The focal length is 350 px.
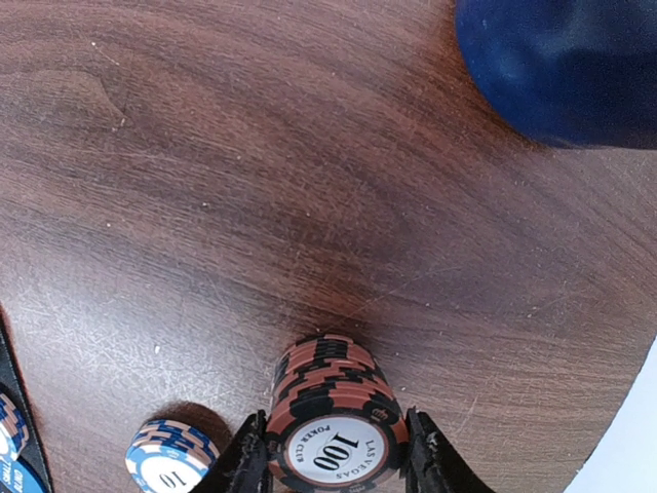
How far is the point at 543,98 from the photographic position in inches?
3.05

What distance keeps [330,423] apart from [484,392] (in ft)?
0.28

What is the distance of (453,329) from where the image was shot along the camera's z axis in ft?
0.41

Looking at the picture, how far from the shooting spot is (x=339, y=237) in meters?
0.11

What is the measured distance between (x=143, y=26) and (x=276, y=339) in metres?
0.12

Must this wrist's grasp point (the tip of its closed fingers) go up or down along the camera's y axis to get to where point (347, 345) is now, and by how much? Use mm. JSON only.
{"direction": "up", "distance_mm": 21}

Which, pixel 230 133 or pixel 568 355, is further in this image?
pixel 568 355

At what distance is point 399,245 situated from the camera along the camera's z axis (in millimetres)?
116

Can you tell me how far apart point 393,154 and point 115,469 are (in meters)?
0.19

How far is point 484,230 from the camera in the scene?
4.65 inches

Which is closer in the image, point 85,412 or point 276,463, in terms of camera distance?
point 276,463

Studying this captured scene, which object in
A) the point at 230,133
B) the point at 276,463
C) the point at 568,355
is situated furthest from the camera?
the point at 568,355

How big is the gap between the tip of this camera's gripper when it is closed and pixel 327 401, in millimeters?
20

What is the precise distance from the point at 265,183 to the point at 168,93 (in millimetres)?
47

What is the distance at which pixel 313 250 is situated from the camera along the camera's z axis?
0.11 meters

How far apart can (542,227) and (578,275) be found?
0.03 metres

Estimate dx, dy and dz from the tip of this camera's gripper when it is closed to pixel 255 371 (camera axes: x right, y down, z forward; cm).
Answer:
(-3.0, -0.8, 2.8)

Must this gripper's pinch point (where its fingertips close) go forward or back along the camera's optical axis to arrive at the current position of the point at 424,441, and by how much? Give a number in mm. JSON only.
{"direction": "back", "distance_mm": 17}

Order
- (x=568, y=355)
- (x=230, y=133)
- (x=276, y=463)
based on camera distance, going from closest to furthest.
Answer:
(x=276, y=463) → (x=230, y=133) → (x=568, y=355)

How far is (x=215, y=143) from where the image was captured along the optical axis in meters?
0.11

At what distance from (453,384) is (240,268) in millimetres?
94

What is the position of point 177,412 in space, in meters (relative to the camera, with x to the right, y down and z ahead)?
(-0.063, 0.068, 0.120)

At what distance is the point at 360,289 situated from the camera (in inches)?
4.64

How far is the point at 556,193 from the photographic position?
11.8 centimetres

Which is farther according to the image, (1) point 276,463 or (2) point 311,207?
(2) point 311,207

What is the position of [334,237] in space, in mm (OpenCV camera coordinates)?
(0, -2, 114)

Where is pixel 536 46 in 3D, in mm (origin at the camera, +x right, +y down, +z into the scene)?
(49, -48, 65)
